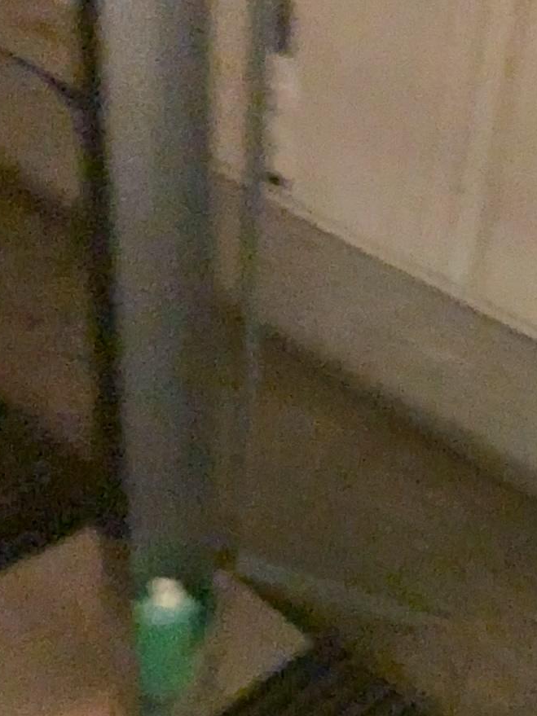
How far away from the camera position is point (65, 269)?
8.09 ft

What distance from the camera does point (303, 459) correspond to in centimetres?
214

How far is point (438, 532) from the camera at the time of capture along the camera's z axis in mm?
2001

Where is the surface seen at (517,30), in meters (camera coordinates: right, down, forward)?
(0.34, -0.44, 1.77)

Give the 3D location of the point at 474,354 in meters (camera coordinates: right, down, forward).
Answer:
(0.33, -0.01, 2.06)

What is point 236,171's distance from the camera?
2.26 metres

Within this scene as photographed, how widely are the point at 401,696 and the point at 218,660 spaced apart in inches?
9.9

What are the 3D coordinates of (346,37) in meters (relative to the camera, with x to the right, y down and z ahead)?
(0.12, -0.48, 1.98)

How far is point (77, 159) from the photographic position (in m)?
1.36

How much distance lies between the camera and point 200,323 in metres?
2.12

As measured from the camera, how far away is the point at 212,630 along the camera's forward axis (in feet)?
5.93

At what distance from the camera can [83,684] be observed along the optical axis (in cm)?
170

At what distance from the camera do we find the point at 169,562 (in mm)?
1752
